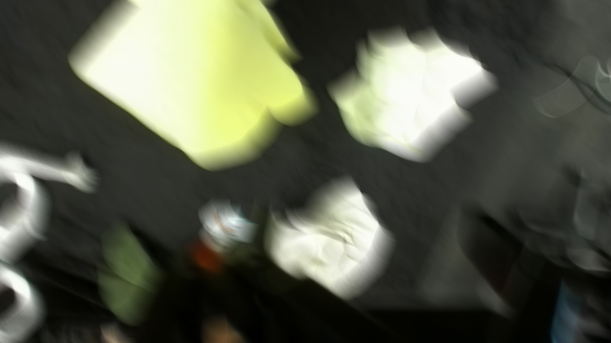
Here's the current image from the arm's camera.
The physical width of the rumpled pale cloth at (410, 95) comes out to 13 centimeters.
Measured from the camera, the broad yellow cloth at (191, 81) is 34 centimeters away.
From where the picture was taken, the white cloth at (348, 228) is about 46 centimeters away.
